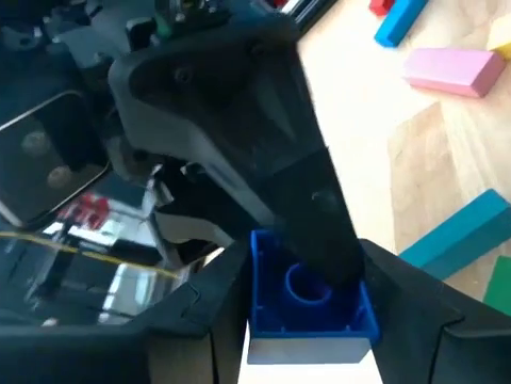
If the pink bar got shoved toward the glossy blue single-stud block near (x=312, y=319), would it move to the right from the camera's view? no
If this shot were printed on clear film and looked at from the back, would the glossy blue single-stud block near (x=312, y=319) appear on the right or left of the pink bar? right
